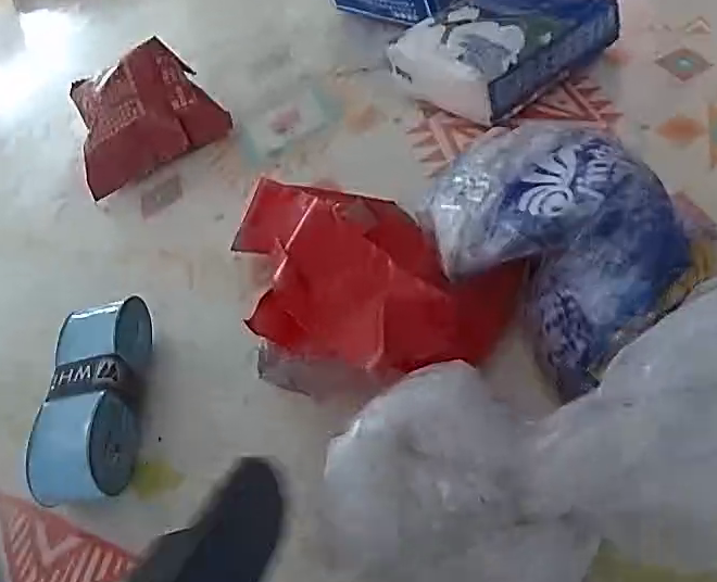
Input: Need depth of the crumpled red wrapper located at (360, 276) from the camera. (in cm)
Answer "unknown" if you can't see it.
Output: 16.4 cm.
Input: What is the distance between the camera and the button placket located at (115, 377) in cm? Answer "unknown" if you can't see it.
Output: unknown
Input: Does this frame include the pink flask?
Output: Nope.
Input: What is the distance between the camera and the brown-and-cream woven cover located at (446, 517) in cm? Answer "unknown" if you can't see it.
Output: unknown
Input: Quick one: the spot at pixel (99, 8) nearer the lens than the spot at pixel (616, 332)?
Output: Nope.
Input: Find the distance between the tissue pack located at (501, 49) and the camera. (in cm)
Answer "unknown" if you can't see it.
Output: 20.3 cm.
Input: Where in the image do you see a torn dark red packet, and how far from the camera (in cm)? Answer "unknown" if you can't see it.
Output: (140, 115), 25.4 cm
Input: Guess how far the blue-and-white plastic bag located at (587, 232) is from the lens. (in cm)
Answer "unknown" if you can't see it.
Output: 13.6 cm.
